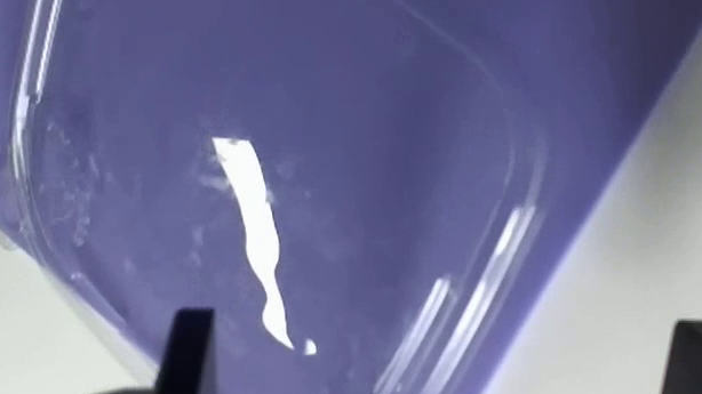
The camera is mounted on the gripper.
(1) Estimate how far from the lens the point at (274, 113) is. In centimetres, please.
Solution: 24.9 centimetres
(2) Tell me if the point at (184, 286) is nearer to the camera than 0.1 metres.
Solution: no
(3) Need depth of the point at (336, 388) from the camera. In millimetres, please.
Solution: 229 millimetres
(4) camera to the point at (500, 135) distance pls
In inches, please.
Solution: 8.5 inches
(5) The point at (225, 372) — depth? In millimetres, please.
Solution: 248 millimetres
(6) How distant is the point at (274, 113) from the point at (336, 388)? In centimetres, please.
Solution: 8.2 centimetres
